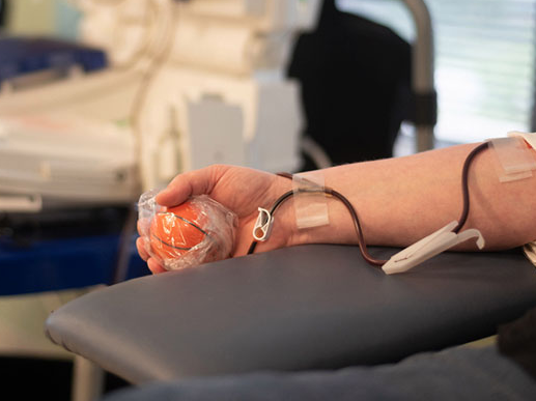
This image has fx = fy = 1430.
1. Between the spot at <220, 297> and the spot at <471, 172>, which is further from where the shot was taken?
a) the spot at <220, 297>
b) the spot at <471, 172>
b
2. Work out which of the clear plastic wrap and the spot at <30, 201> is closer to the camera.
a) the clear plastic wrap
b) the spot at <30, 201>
a
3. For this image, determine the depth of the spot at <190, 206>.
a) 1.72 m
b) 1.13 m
b
